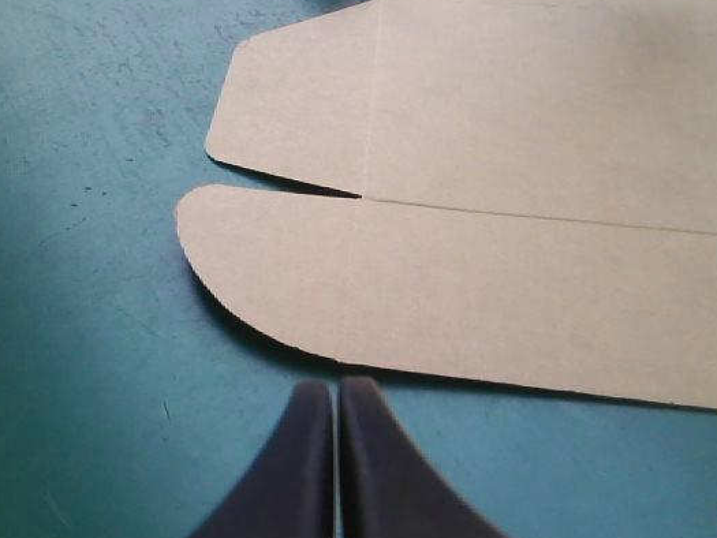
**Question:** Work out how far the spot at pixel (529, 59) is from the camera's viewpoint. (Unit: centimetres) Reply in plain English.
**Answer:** The range from the camera to the spot at pixel (529, 59) is 44.4 centimetres.

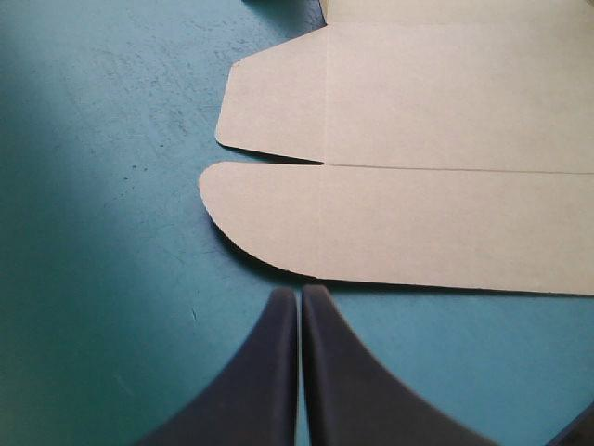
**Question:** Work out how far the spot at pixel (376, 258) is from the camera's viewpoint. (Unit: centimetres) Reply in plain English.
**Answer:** The range from the camera to the spot at pixel (376, 258) is 31.1 centimetres.

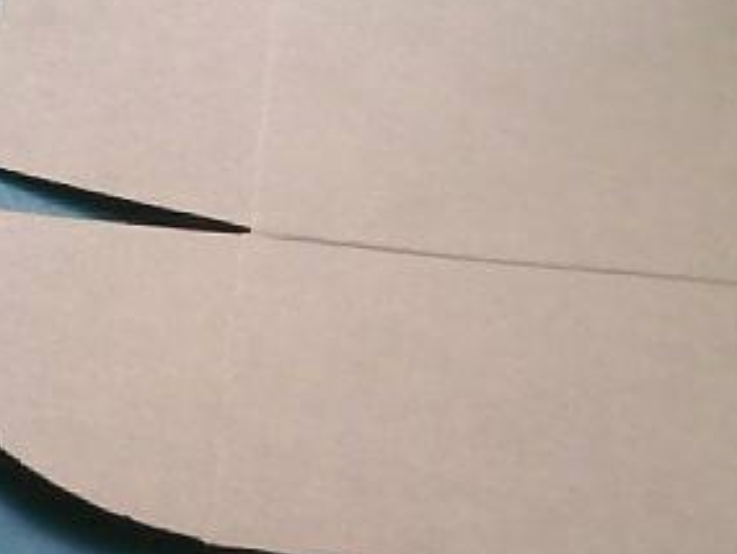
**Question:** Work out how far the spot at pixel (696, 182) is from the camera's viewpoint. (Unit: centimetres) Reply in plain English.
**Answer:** The range from the camera to the spot at pixel (696, 182) is 39.7 centimetres.

